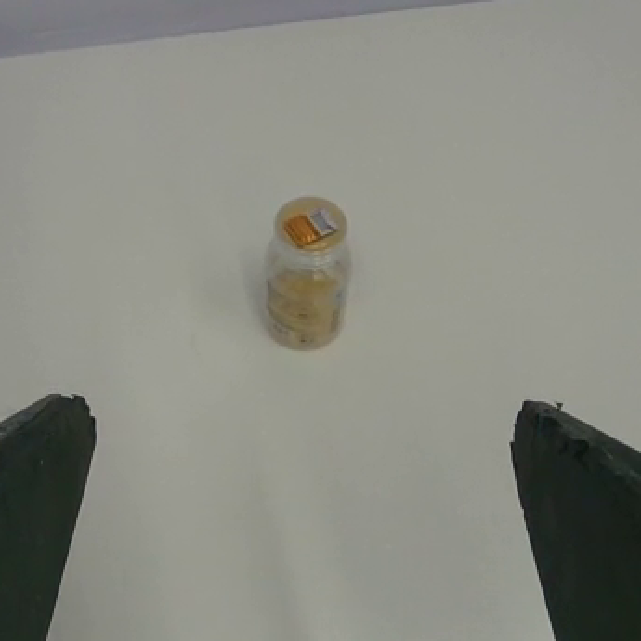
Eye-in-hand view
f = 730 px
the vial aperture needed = 1.8 in
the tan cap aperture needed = 1.5 in
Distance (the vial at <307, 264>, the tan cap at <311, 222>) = 0.9 in
